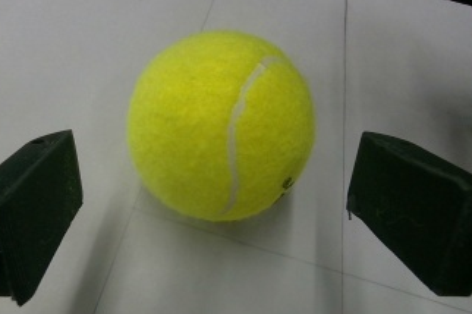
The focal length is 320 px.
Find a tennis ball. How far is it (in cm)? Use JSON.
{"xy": [222, 112], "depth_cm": 8.7}
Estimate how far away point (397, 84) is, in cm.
20.2
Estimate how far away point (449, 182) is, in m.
0.064
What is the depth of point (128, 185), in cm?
13.9
